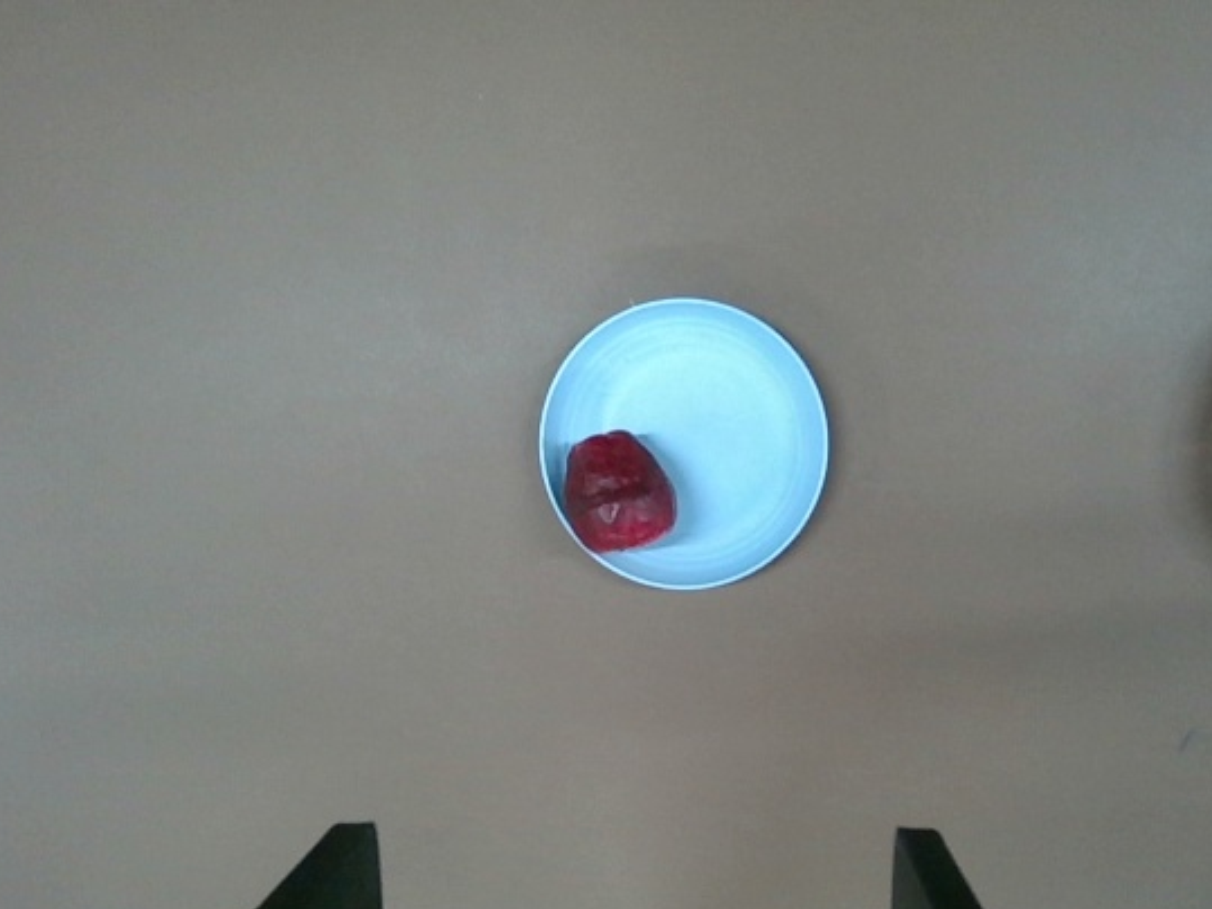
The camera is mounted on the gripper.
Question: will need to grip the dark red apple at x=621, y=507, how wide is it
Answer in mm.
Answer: 71 millimeters

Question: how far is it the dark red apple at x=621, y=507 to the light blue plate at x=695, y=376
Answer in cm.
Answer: 11.2 centimeters

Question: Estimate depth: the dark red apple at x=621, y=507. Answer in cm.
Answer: 56.9 centimeters

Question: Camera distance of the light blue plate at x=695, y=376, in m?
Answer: 0.609 meters

